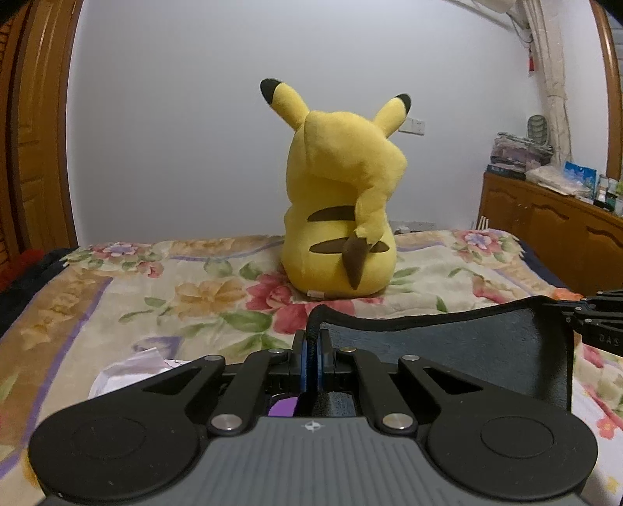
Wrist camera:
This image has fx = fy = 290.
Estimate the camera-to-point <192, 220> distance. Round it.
1.5m
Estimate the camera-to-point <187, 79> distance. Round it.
1.1m
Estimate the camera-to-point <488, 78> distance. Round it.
1.4m
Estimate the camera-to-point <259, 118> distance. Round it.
1.3m
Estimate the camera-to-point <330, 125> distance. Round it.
0.5m
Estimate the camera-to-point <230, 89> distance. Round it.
1.2m
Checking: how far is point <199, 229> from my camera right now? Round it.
1.5m
